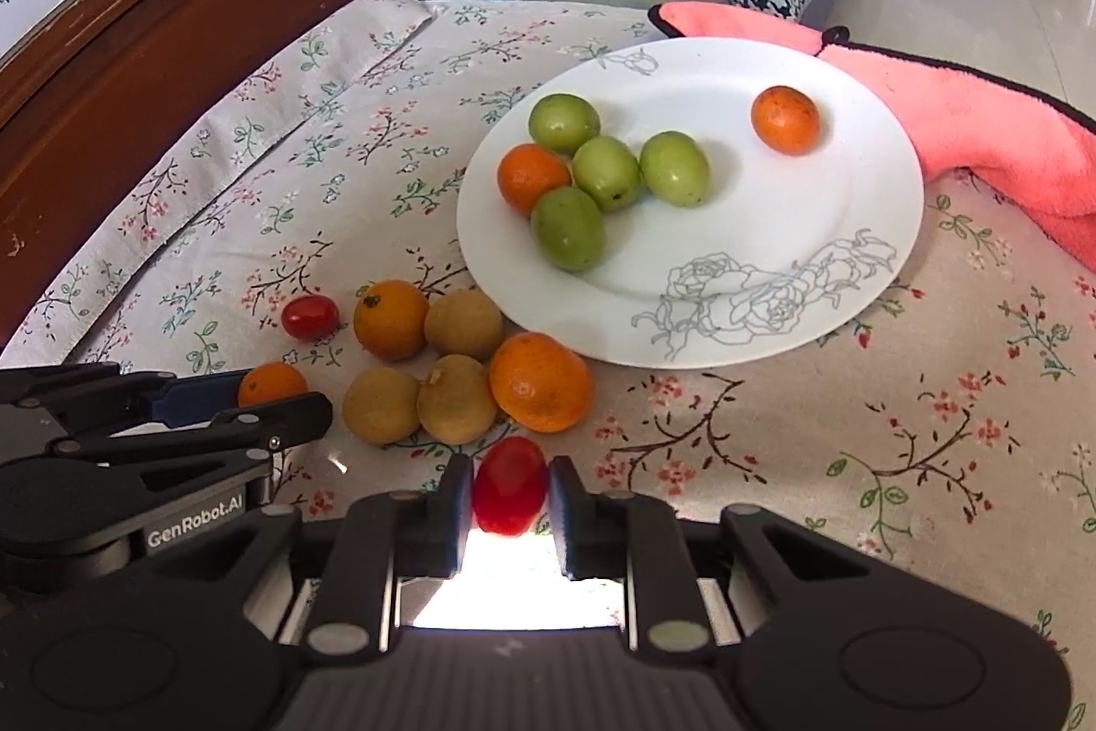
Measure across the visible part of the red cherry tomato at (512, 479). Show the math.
Real span: about 2.5 cm
Edges: (499, 534), (523, 437)
Span in the image = sqrt((523 - 499)^2 + (534 - 437)^2) = 100 px
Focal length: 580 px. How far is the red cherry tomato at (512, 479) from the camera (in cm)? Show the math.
Distance = focal length * real span / span in the image = 580 * 2.5 / 100 = 14.5 cm
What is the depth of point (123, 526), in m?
0.102
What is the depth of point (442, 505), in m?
0.102
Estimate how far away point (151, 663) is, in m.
0.045
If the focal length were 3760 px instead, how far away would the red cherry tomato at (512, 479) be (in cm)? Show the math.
Distance = focal length * real span / span in the image = 3760 * 2.5 / 100 = 94.0 cm
